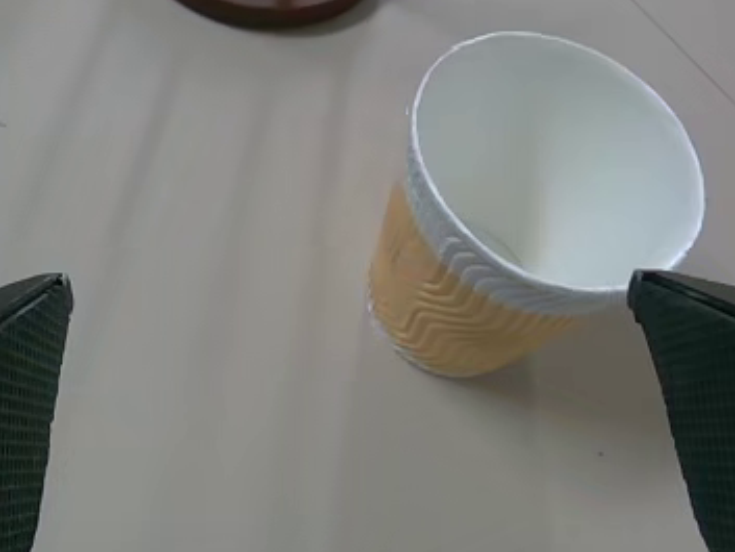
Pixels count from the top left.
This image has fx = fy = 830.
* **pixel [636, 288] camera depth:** 109 mm
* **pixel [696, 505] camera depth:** 97 mm
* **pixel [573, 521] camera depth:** 254 mm
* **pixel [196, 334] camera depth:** 248 mm
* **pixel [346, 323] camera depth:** 263 mm
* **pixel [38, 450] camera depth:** 89 mm
